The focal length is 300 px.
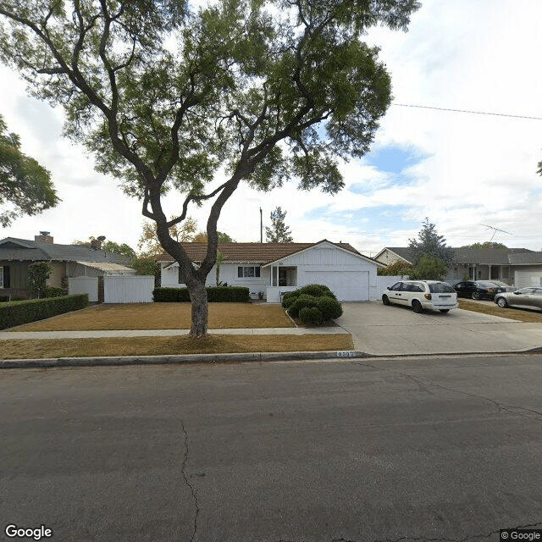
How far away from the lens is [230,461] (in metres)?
3.25

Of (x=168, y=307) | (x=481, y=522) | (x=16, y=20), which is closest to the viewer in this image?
(x=481, y=522)

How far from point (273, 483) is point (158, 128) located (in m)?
10.8

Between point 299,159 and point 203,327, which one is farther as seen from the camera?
point 299,159

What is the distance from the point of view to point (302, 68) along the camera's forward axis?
8867 mm

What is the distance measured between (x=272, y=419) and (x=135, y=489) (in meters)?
1.92

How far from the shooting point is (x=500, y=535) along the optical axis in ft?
7.57

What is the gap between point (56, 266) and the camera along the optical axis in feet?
72.2

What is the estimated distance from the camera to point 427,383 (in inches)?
226

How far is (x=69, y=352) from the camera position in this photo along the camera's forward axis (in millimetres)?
7801

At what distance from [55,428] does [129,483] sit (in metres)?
1.87

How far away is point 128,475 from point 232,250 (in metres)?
24.0

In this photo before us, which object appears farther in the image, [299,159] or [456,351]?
[299,159]

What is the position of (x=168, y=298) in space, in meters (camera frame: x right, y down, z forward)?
(-7.00, 1.89, 20.92)

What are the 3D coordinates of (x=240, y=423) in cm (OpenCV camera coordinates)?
(-41, 207, 412)

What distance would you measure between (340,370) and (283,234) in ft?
182

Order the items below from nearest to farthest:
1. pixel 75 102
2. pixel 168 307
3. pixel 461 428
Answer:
pixel 461 428, pixel 75 102, pixel 168 307

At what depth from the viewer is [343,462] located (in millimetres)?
3203

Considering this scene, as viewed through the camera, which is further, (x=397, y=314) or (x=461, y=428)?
(x=397, y=314)

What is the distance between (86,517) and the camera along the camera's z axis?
8.13ft

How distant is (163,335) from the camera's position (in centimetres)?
986

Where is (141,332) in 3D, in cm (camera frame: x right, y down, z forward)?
(-447, 211, 1049)

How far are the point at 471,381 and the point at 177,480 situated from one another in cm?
554
